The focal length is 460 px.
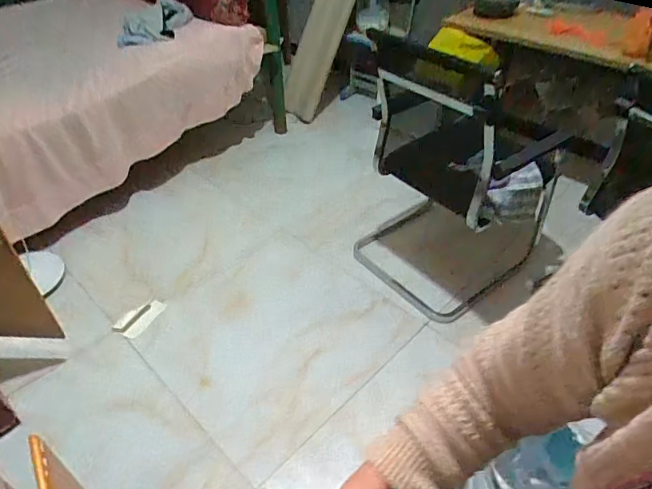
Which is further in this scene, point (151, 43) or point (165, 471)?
point (151, 43)

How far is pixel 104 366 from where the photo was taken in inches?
65.85

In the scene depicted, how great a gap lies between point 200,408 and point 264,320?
1.370 feet

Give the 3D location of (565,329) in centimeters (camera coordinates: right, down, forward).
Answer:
(15.3, 5.4, 29.3)

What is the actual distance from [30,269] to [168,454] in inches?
42.23

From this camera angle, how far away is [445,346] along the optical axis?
5.158 ft

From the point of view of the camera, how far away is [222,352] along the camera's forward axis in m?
1.730

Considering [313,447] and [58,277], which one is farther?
[58,277]

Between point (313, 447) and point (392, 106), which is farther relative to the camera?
point (392, 106)

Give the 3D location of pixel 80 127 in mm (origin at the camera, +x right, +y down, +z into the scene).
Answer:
(-962, -458, 1798)

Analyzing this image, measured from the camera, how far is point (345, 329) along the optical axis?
5.696 ft

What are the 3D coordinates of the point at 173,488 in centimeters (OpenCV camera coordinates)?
(-41.1, 66.0, 124.1)

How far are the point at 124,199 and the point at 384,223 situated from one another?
1.238m

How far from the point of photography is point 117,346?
1.680m

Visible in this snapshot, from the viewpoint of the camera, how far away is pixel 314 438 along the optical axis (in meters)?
1.333

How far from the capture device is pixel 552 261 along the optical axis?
6.189 ft

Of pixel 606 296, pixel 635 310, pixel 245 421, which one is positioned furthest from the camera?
pixel 245 421

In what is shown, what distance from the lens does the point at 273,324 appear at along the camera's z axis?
175.1 cm

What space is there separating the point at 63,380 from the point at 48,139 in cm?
89.3

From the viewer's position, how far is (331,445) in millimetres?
1300

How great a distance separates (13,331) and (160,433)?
64.1cm

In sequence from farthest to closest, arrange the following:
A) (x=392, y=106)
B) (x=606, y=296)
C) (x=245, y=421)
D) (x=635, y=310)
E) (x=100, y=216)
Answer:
(x=100, y=216) → (x=392, y=106) → (x=245, y=421) → (x=606, y=296) → (x=635, y=310)

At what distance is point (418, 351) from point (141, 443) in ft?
2.951
